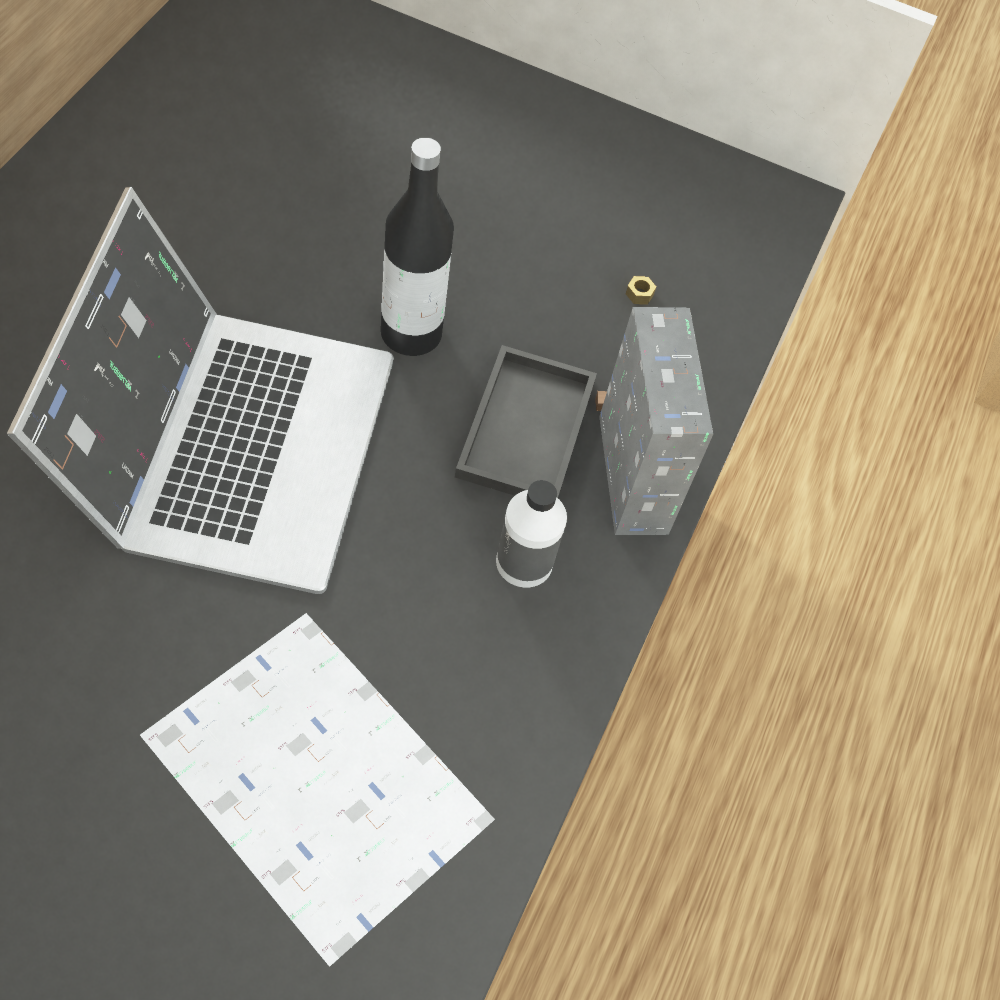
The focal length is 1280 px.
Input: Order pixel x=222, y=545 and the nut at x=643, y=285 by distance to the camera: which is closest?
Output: pixel x=222, y=545
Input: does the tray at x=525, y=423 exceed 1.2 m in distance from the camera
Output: yes
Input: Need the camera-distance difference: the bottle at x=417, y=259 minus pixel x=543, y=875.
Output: -0.73 m
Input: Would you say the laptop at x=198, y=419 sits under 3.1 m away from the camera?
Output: yes
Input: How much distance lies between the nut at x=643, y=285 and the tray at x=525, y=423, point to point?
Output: 0.27 m
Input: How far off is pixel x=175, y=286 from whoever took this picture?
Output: 1.47 m
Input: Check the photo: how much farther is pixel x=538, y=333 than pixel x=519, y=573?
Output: 0.21 m
